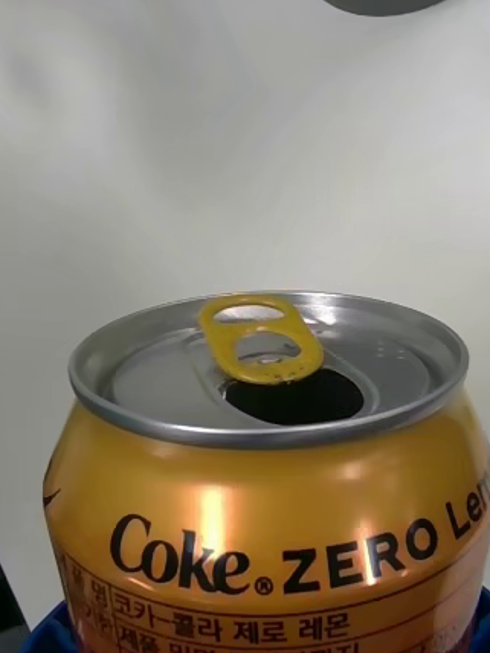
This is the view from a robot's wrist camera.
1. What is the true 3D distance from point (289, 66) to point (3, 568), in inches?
17.0 in.
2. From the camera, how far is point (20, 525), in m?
0.415 m.
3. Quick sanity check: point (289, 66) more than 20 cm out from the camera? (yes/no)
Yes.
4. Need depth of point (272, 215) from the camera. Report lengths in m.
0.447 m.
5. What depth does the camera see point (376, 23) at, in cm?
47.9 cm.
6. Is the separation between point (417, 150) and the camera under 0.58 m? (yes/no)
Yes.
